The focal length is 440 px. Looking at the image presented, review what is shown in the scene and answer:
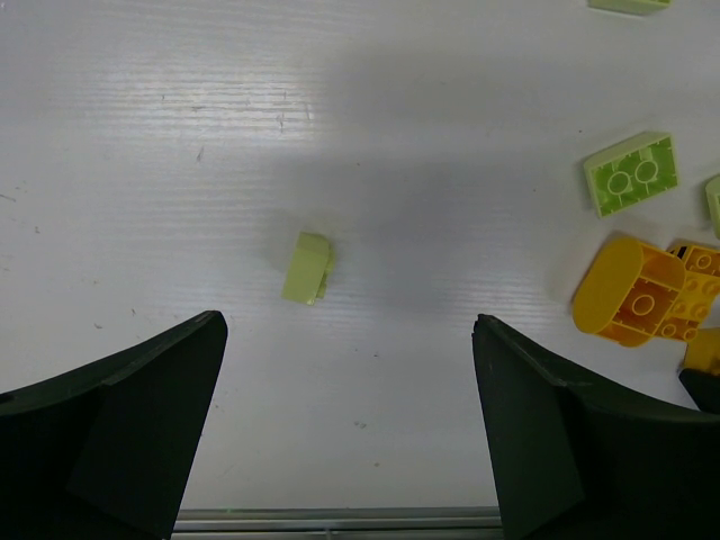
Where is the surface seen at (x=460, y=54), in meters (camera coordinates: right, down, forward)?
(0.054, -0.119, 0.237)

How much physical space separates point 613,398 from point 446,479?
0.30m

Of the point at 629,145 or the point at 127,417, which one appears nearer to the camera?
the point at 127,417

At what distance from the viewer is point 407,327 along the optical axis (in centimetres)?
29.5

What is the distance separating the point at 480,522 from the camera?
363mm

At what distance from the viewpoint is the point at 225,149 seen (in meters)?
0.25

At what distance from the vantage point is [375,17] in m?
0.23

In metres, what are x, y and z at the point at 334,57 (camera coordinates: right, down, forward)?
(-0.014, -0.116, 0.235)

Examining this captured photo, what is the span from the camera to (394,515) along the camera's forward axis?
1.165ft

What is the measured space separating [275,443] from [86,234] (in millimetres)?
190

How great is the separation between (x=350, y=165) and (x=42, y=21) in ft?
0.57

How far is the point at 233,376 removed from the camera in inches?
11.88

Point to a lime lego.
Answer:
(306,269)

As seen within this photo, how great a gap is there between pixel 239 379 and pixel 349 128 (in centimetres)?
18.1

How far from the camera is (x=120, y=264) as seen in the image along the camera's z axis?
0.27 meters

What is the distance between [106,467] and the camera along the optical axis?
0.292 feet

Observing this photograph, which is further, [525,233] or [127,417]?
[525,233]

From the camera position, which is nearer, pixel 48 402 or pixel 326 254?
pixel 48 402
